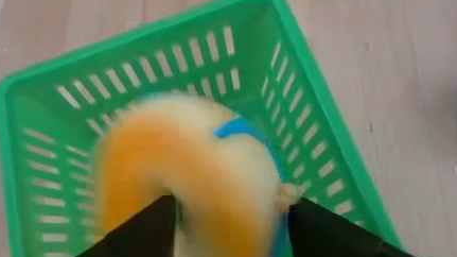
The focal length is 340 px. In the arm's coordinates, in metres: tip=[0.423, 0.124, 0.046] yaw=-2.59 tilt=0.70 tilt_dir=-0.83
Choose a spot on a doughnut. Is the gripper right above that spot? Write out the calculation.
Doughnut: at (180, 149)
Where the gripper would land: (230, 212)
Gap right in the picture ≈ -0.013 m
Gap up in the picture ≈ 0.016 m
Picture right, in the arm's axes = (cos(yaw), sin(yaw)) = (cos(-2.59), sin(-2.59)) = (-0.852, -0.524)
Picture up, in the arm's axes = (-sin(yaw), cos(yaw)) = (0.524, -0.852)
Move = gap right × picture right + gap up × picture up = -0.013 × (-0.852, -0.524) + 0.016 × (0.524, -0.852) = (0.019, -0.007) m
Goal = tip + move = (0.423, 0.124) + (0.019, -0.007) = (0.442, 0.117) m
Length of the move = √(0.019² + (-0.007)²) = 0.02025 m
Lined up (within 0.02 m)? 0.02025 ≥ 0.02, so no
